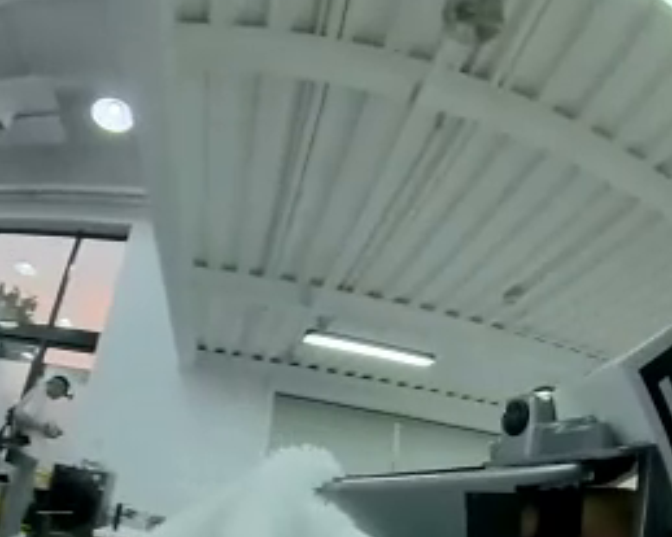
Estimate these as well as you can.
The estimated depth of the spot at (372, 265) from the camera is 3.16 m.
From the camera, the spot at (138, 387) is more distant than the spot at (343, 258) by 1.08 m.
When the spot at (317, 335) and the spot at (84, 395) are compared by distance to the camera, the closer is the spot at (317, 335).
A string stretched from the spot at (372, 265) to the spot at (351, 411) would measure 2.53 m.
The straight-line distance between the spot at (1, 359) and the spot at (138, 387) is 2.22 m.
The real-world distance between the spot at (317, 335) and the spot at (343, 258) is approximately 0.72 m.
The distance from the camera to the spot at (351, 411) comes out to 4.95 m.
